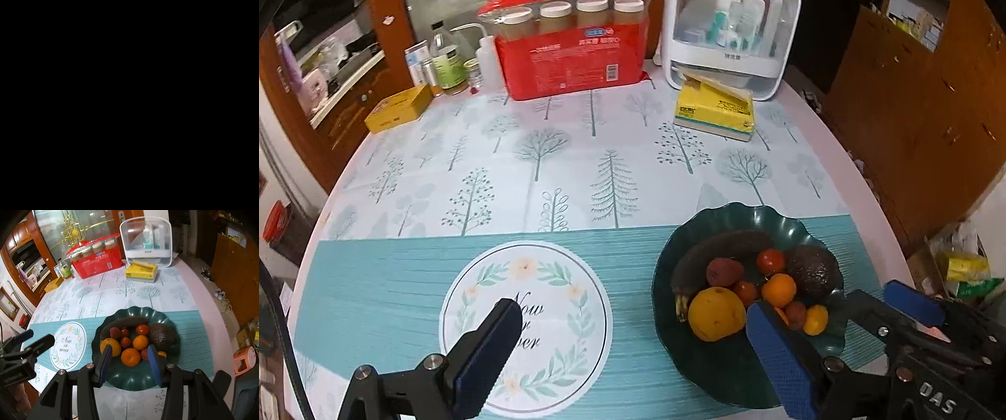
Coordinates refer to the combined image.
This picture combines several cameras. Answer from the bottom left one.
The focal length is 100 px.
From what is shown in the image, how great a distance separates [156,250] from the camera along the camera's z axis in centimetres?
37.7

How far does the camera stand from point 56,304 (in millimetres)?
466

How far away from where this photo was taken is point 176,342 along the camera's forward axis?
0.226 m

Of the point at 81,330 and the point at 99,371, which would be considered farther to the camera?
the point at 81,330

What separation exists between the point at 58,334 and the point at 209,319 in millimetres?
593

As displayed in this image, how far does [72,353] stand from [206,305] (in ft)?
1.700

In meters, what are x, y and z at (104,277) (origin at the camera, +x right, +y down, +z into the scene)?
(-0.144, -0.244, 0.501)

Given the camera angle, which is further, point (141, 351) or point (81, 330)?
point (81, 330)

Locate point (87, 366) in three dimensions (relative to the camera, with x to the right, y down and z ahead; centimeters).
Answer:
(-3.8, 4.1, 7.7)

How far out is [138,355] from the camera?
21.6cm

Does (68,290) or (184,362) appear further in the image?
(68,290)

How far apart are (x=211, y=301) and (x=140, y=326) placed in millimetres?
318

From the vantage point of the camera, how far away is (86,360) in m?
0.266

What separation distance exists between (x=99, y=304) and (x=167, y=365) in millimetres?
360

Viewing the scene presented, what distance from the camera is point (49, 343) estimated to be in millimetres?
101

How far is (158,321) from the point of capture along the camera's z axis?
0.276 m

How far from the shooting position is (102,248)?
40.7cm
